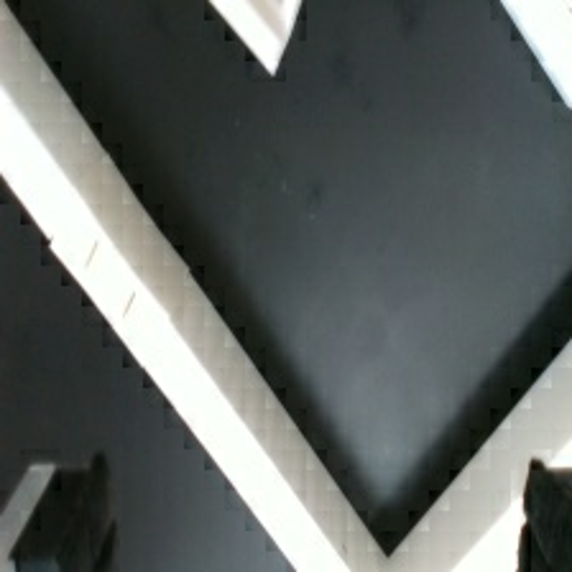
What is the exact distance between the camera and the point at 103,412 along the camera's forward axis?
231 mm

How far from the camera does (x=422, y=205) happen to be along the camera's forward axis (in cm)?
18.9

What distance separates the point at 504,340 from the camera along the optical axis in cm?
20.2

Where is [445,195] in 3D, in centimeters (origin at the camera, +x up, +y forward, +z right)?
(2.2, 18.7, 7.2)

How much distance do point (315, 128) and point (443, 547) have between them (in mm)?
137

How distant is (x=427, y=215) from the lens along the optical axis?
19.0cm

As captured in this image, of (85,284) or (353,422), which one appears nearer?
(85,284)

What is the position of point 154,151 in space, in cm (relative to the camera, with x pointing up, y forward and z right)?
(3.5, 19.4, -6.5)

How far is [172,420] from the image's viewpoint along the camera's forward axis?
229 millimetres

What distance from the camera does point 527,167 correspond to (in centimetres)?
18.1

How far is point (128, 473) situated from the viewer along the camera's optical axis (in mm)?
240

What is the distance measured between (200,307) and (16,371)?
0.380 feet

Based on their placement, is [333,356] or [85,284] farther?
[333,356]

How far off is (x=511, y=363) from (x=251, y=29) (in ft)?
0.536

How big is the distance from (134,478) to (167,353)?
8.2 centimetres

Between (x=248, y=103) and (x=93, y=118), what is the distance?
2.94 inches

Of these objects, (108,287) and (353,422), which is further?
(353,422)

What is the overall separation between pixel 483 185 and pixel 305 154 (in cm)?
8.2

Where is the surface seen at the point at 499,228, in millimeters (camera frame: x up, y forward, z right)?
(14, 189, 98)

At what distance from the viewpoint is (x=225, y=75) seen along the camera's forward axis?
18.3 cm

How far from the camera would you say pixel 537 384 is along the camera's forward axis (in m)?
0.205
